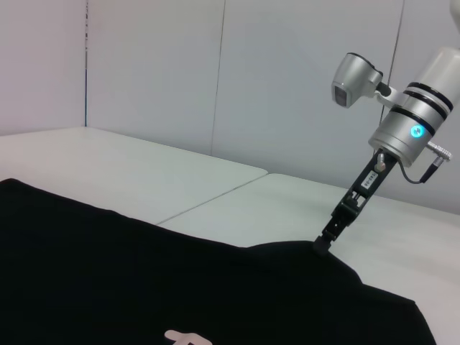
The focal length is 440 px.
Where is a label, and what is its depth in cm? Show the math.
Location: (372, 175)
Edge pixels: (364, 187), (375, 172)
Size in the image = sqrt((375 - 364)^2 + (187 - 172)^2) = 19 px
True size ≈ 2.0 cm
Distance = focal length * true size / size in the image = 440 * 2.0 / 19 = 46.3 cm
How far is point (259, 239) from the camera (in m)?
0.607
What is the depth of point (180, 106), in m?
1.040
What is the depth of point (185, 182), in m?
0.819
